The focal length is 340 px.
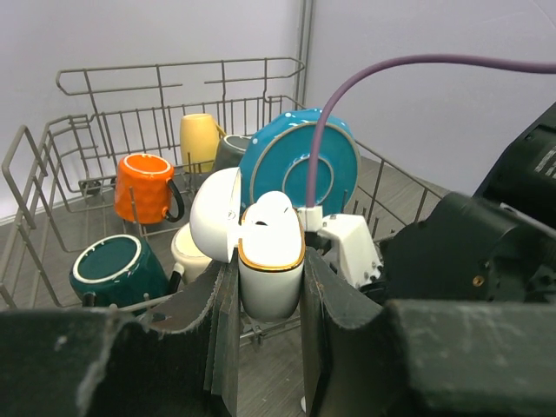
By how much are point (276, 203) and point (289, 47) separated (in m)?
0.916

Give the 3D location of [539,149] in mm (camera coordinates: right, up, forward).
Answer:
(154, 36, 200)

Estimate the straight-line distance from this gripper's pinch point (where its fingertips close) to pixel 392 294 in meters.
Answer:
0.079

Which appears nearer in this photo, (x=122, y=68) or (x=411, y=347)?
(x=411, y=347)

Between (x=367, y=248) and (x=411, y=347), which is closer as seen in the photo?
(x=411, y=347)

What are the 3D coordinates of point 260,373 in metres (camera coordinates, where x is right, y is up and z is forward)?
(-0.021, -0.183, 0.380)

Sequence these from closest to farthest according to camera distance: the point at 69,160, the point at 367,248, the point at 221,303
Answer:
the point at 221,303 → the point at 367,248 → the point at 69,160

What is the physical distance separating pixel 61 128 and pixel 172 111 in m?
0.221

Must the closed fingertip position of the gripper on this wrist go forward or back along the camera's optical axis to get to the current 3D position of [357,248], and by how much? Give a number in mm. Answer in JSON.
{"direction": "forward", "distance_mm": 126}

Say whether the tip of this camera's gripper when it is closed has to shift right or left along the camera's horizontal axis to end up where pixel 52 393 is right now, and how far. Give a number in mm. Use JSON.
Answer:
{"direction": "left", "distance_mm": 16}

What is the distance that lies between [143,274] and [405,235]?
263mm

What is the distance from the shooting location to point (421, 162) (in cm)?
83.5

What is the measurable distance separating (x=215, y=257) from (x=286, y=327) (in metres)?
0.353

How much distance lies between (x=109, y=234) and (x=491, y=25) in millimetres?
799

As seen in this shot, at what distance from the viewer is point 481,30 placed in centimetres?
66.4

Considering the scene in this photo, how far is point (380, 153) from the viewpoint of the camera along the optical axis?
2.968 ft

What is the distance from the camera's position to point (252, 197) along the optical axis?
0.443 meters

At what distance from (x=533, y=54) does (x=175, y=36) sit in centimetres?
68.7

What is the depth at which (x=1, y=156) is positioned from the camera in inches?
22.14

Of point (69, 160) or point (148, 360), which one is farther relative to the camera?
point (69, 160)

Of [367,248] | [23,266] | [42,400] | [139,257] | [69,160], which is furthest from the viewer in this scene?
[69,160]

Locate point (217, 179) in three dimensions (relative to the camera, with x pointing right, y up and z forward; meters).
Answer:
(-0.021, 0.011, 0.118)

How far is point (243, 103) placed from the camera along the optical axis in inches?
34.29

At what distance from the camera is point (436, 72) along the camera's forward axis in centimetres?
74.5

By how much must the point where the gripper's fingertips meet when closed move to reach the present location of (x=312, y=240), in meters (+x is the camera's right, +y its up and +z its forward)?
(0.030, -0.006, 0.125)

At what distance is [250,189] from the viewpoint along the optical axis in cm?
43.8

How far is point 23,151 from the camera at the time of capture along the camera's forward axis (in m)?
0.586
